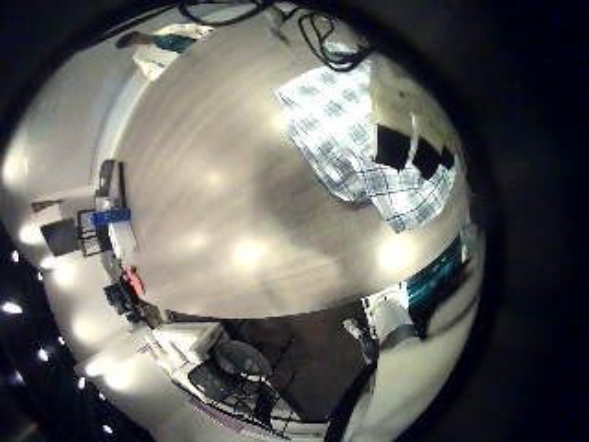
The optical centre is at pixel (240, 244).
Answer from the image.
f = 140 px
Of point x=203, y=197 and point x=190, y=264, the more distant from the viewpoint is point x=190, y=264.
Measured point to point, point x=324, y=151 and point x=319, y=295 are 27.2 cm apart.
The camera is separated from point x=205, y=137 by 29.1 cm.
